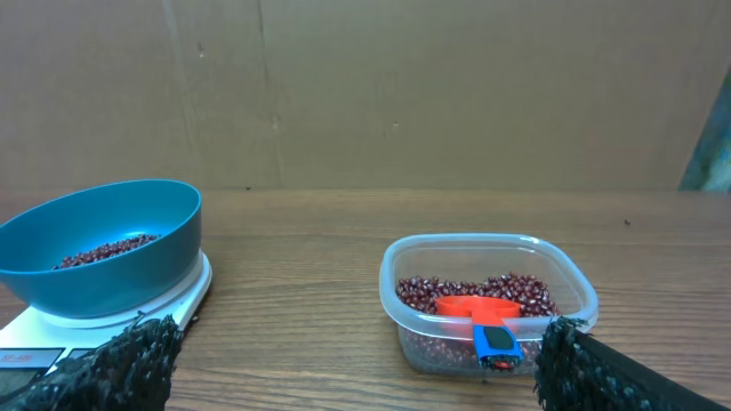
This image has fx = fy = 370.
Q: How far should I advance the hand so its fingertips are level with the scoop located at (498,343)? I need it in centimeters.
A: Around 7.7 centimeters forward.
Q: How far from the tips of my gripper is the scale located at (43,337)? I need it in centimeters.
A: Something like 35.8 centimeters.
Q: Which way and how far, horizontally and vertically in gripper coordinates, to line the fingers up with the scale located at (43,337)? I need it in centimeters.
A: Move the gripper 27.3 centimeters left and 16.3 centimeters down.
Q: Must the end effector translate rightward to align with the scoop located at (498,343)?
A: yes
